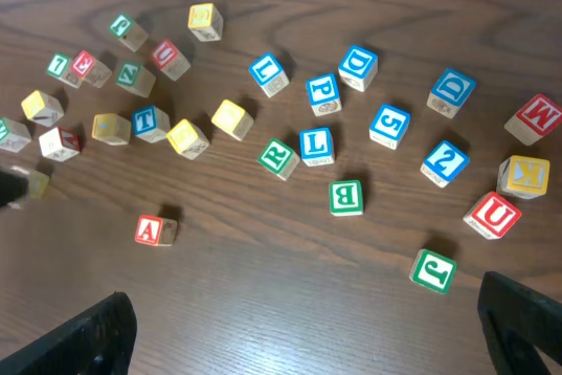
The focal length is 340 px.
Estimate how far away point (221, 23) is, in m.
0.42
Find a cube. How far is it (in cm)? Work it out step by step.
Position in the image: (446, 161)
Opposite edges: (431, 152), (457, 175)
Size in pixels = sqrt((457 - 431)^2 + (175 - 152)^2) = 35 px
Actual size: about 3.0 cm
Depth = focal length * actual size / size in pixels = 340 * 3.0 / 35 = 29.1 cm
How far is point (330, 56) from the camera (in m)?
0.39
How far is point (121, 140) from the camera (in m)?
0.42
